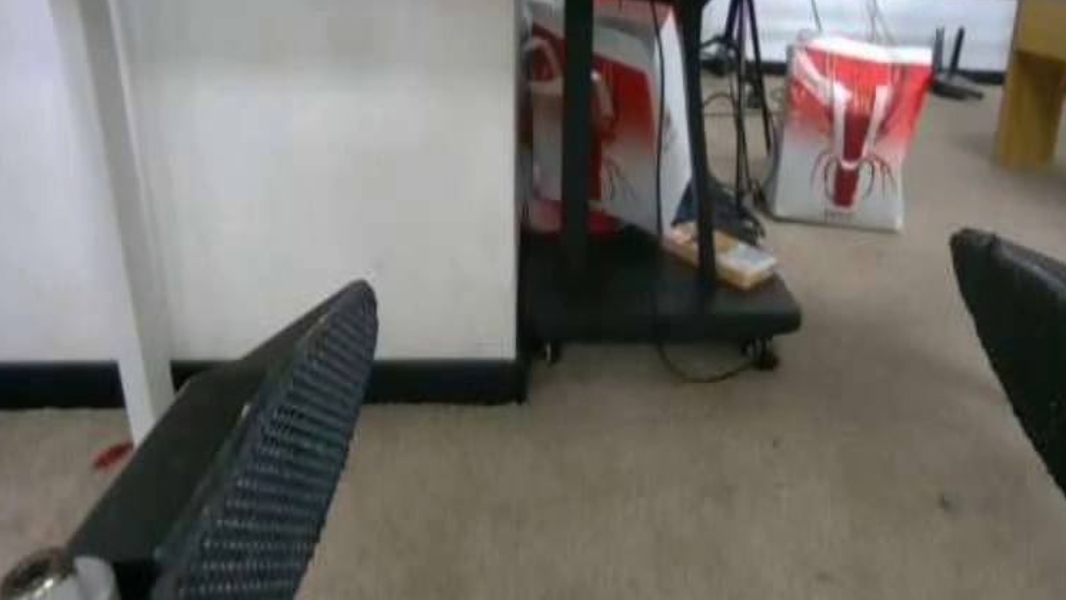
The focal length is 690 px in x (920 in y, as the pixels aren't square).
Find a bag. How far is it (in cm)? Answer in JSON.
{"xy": [856, 95], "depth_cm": 147.5}
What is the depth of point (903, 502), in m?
0.829
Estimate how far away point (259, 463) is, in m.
0.079
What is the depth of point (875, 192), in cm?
152.6
